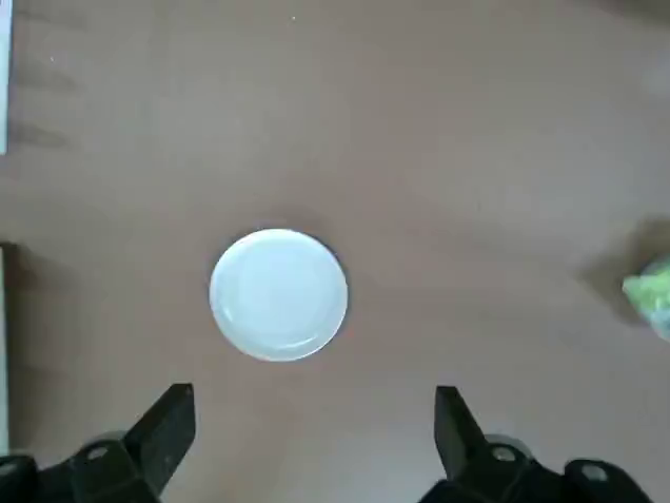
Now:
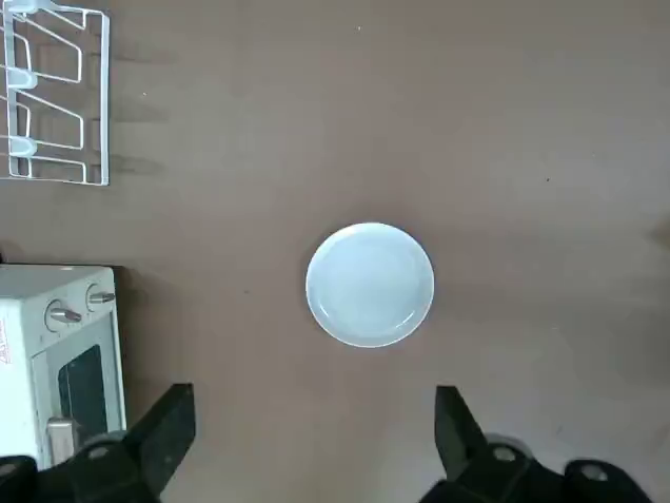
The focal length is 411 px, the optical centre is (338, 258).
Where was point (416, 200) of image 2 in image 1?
[339, 209]
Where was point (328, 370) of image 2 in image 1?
[231, 378]
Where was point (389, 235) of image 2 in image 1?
[299, 244]
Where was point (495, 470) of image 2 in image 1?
on the gripper
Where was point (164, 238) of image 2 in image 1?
[65, 219]
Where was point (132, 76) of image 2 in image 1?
[38, 37]
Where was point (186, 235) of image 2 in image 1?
[89, 219]
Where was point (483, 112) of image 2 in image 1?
[417, 124]
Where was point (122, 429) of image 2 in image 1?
out of view
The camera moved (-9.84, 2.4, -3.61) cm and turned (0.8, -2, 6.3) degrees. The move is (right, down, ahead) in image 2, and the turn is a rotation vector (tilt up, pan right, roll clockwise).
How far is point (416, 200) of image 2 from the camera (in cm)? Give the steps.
In image 1: (339, 209)
Lens distortion: small
Corrected for the turn = (339, 209) rotated by (-0.8, 2, -6.3) degrees = (348, 214)
Parallax in x = 348 - 416 = -68 px
Pixels from centre = 348 - 338 = 10 px
Depth = (focal length * move right - pixels from centre * move ahead) / parallax = (411 * (-9.84) - 10 * (-3.61)) / (-68) = (-4044.24 - (-36.1)) / (-68) = -4008.14 / (-68) = 58.9 cm
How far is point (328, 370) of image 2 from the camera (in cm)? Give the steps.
In image 1: (231, 378)
Lens distortion: small
Corrected for the turn = (231, 378) rotated by (-0.8, 2, -6.3) degrees = (260, 393)
Parallax in x = 260 - 328 = -68 px
Pixels from centre = 260 - 338 = -78 px
Depth = (focal length * move right - pixels from centre * move ahead) / parallax = (411 * (-9.84) - (-78) * (-3.61)) / (-68) = (-4044.24 - 281.58) / (-68) = -4325.82 / (-68) = 63.6 cm
